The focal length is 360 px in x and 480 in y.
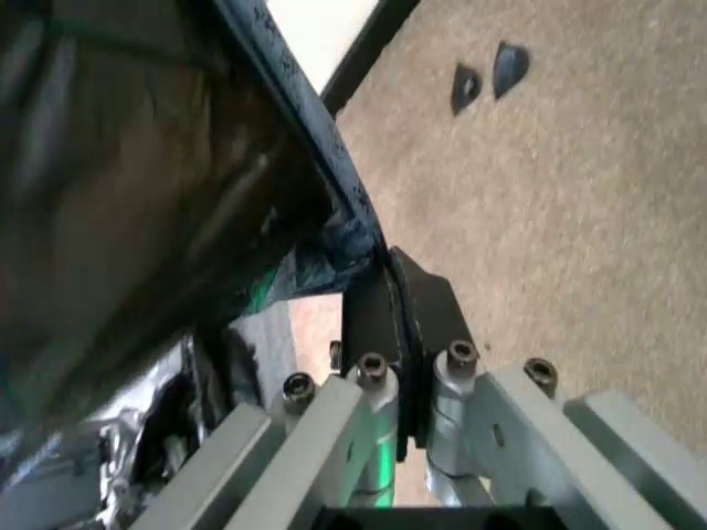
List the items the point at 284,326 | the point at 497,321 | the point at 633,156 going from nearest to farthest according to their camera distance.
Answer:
the point at 633,156, the point at 497,321, the point at 284,326

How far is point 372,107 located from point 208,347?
593 millimetres

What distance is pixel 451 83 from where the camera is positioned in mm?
472

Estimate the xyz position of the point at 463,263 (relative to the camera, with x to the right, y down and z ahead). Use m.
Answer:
(0.143, -0.002, 0.448)

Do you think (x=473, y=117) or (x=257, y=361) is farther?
(x=257, y=361)

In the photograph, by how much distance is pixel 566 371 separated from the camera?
35.4 cm

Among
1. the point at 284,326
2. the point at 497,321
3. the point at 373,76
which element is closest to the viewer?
the point at 497,321

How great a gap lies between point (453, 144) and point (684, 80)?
0.736 ft

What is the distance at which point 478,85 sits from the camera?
443 millimetres

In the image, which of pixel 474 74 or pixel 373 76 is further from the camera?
pixel 373 76

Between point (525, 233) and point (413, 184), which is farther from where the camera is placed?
point (413, 184)

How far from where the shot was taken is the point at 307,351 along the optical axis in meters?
0.69

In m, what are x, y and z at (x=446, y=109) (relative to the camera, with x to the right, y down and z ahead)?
(0.131, -0.156, 0.477)

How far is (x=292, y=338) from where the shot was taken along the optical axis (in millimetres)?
740

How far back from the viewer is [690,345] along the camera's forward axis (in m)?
0.29

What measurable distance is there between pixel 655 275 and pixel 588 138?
11.4cm

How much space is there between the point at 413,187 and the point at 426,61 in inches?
5.27

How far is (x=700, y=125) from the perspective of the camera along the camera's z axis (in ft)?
0.95

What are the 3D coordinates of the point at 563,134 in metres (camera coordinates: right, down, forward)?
(0.224, -0.102, 0.367)

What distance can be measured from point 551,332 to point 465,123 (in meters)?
0.22

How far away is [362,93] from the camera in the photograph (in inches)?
23.58

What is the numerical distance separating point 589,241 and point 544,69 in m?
0.15

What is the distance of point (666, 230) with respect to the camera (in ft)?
0.99
